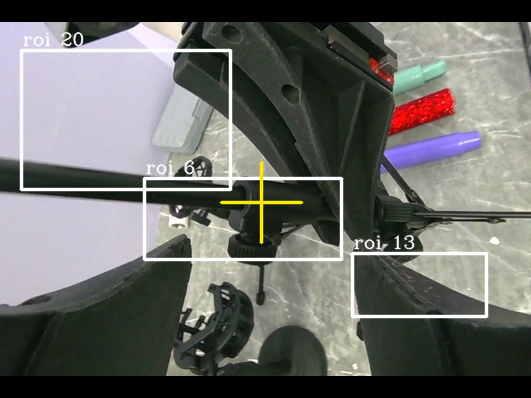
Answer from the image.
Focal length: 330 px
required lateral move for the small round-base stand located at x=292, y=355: right
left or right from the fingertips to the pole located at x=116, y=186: left
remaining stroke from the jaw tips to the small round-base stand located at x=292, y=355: 0.048 m
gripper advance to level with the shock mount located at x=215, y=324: 0.039 m
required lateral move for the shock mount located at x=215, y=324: left
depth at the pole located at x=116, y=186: 0.105 m
